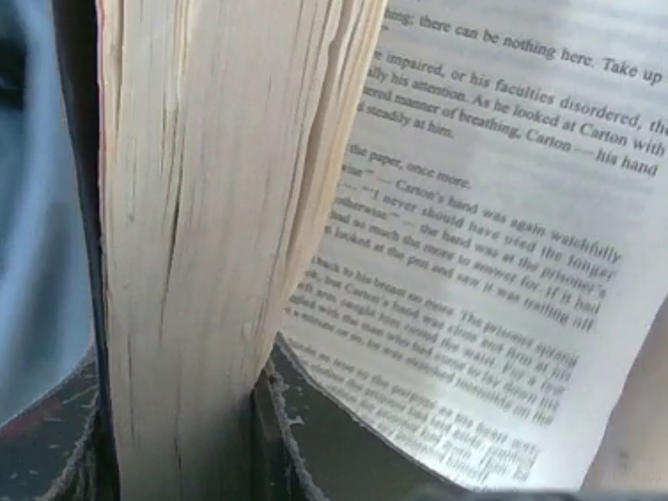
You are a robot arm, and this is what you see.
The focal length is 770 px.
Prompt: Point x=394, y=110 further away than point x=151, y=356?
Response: Yes

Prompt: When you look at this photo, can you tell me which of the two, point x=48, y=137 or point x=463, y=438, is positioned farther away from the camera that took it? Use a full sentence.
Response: Between point x=48, y=137 and point x=463, y=438, the greater distance from the camera belongs to point x=48, y=137.

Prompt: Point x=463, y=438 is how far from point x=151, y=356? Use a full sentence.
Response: Point x=463, y=438 lies at a distance from point x=151, y=356 of about 0.182 metres.

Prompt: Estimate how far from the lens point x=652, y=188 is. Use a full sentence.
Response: Point x=652, y=188 lies at roughly 0.222 metres from the camera.

